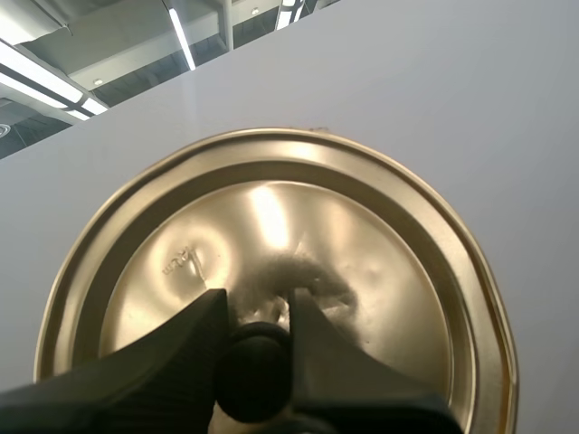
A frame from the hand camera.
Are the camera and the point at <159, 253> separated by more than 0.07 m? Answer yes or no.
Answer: Yes
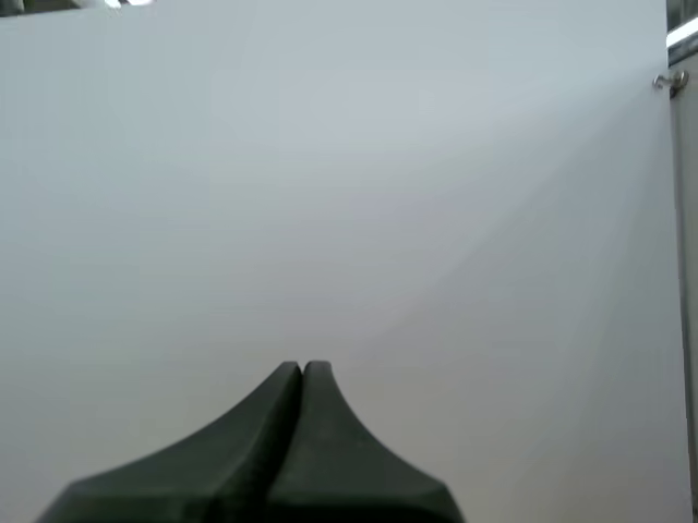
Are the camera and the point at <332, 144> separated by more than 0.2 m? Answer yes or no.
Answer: Yes
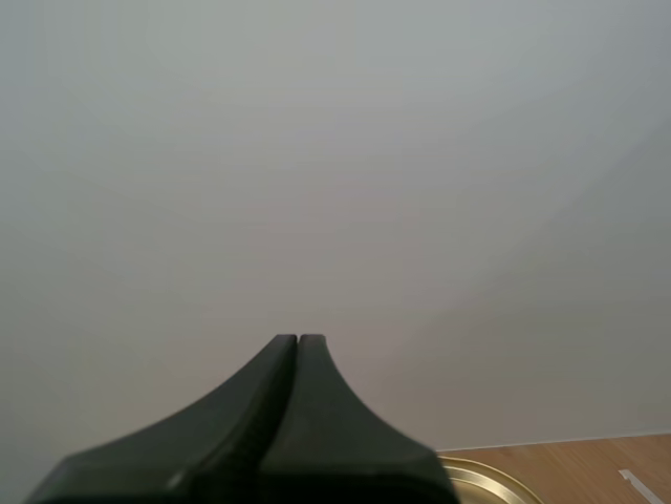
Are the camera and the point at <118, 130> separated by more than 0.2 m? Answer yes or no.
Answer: Yes
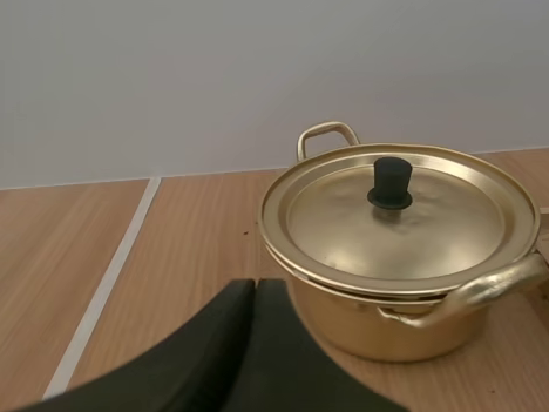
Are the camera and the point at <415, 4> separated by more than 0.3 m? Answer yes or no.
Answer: Yes
